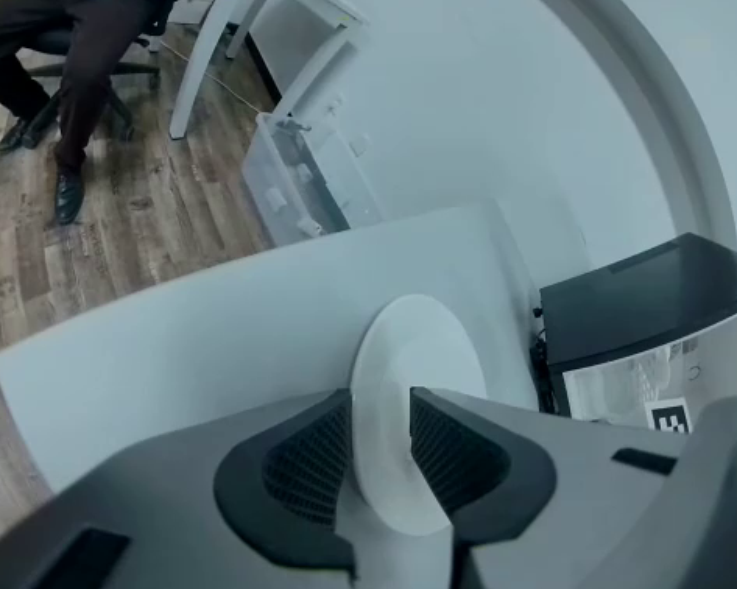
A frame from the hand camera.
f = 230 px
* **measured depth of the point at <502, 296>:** 0.369 meters
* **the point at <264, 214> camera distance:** 0.918 meters
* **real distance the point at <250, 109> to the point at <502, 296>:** 1.504 meters
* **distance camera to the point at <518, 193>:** 0.685 meters
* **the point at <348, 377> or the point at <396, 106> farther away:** the point at <396, 106>
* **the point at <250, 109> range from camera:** 1.014 meters
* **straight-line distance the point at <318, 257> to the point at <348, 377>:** 0.064 meters
